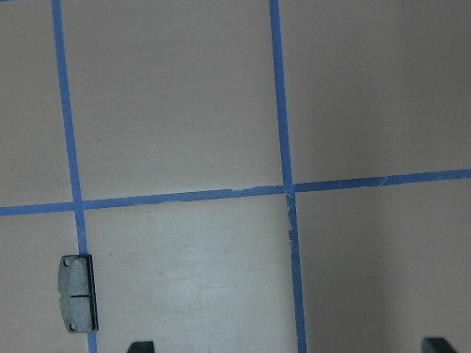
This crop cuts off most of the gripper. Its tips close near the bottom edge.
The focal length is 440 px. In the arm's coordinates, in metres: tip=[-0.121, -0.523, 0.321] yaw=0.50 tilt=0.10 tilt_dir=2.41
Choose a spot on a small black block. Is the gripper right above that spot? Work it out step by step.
Small black block: pixel (78, 293)
Going straight down, the gripper lands at: (275, 238)
Offset right in the picture ≈ -0.223 m
Offset up in the picture ≈ -0.058 m
Picture right, in the arm's axes = (cos(yaw), sin(yaw)) = (cos(0.50), sin(0.50)) = (0.878, 0.479)
Picture up, in the arm's axes = (-sin(yaw), cos(yaw)) = (-0.479, 0.878)
Move = offset right * picture right + offset up * picture up = -0.223 * (0.878, 0.479) + (-0.058) * (-0.479, 0.878) = (-0.168, -0.158) m
Target = tip + move = (-0.121, -0.523) + (-0.168, -0.158) = (-0.289, -0.681) m
Length of the move = sqrt((-0.168)^2 + (-0.158)^2) = 0.231 m
Lined up (within 0.02 m)? 0.231 >= 0.02, so no
